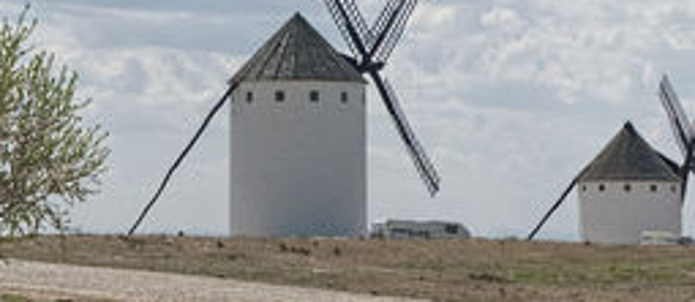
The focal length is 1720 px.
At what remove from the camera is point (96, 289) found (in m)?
47.5

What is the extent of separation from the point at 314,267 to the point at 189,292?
44.9 ft

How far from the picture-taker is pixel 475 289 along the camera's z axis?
2030 inches

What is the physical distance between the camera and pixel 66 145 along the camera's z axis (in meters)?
32.4

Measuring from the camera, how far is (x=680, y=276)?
198 feet

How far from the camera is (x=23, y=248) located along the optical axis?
219 feet

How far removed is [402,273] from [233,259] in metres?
6.74

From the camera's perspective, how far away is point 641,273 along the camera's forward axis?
2413 inches

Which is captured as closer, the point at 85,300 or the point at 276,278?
the point at 85,300

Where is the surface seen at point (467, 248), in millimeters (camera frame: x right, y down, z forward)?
(5241, 4307, 76104)

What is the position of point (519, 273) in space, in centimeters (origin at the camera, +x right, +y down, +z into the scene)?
(603, 433, 6128)

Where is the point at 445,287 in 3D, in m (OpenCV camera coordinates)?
(2.94, 4.10, 52.15)

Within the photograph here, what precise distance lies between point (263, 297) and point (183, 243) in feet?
89.7

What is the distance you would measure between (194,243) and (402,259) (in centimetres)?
986

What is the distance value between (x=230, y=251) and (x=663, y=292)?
2172 cm

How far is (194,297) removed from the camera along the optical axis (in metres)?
44.7

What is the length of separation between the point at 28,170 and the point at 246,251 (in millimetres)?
36546

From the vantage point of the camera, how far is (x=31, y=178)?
32176 mm

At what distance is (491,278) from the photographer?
57596 millimetres
